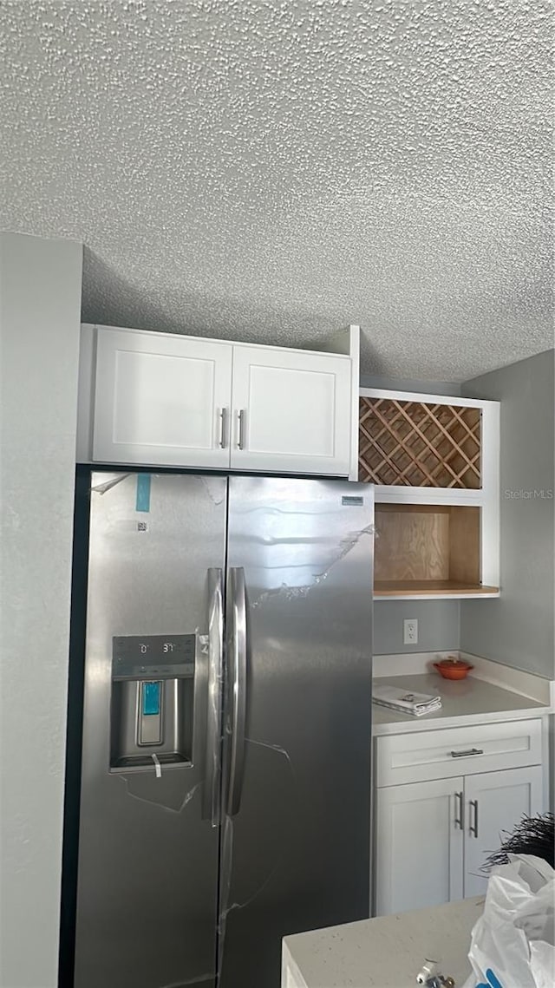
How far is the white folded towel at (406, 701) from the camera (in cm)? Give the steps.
Opposite edges: (372, 693), (441, 707)
Actual size: about 28.5 cm
Size in the image = sqrt((441 - 372)^2 + (707 - 693)^2) = 70 px
Focal length: about 620 px
Depth = focal length * actual size / size in the image = 620 * 28.5 / 70 = 252.4 cm
